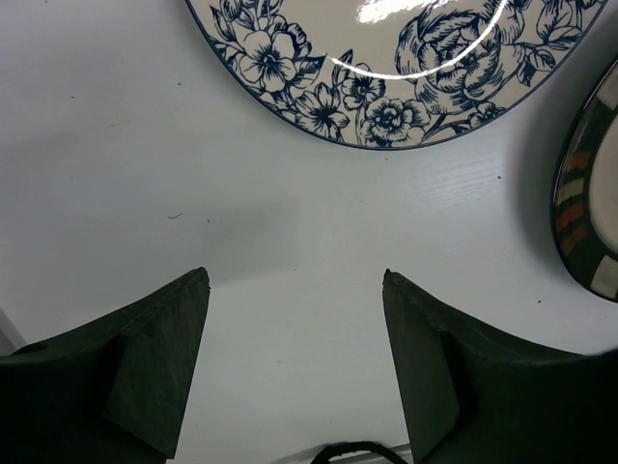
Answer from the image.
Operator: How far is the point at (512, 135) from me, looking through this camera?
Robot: 23.7 centimeters
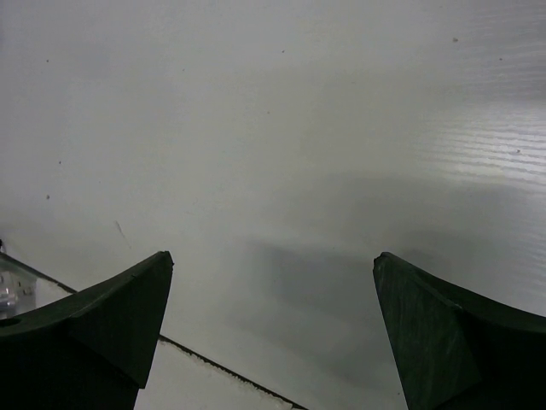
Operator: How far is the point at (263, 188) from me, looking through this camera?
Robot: 23.5 centimeters
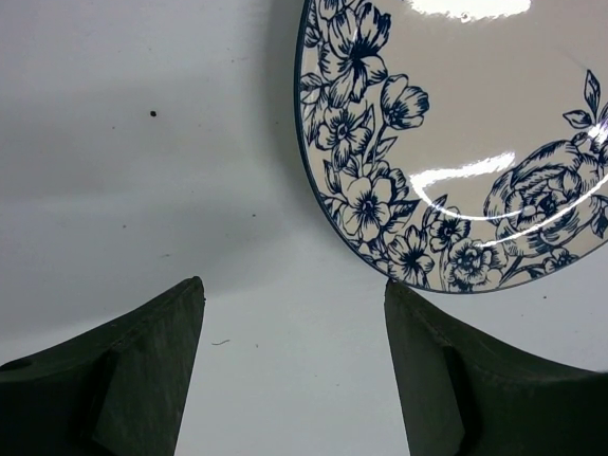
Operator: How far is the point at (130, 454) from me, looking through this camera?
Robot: 8.8 centimeters
